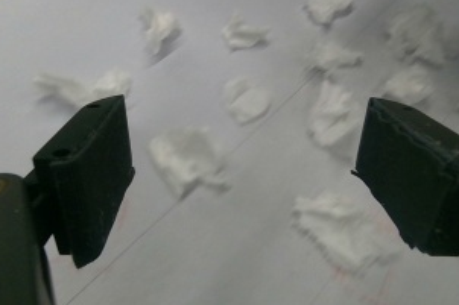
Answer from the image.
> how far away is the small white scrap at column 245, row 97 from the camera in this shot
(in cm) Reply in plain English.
The small white scrap at column 245, row 97 sits 24.2 centimetres from the camera.
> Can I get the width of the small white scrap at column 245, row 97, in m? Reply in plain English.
The true width of the small white scrap at column 245, row 97 is 0.031 metres.
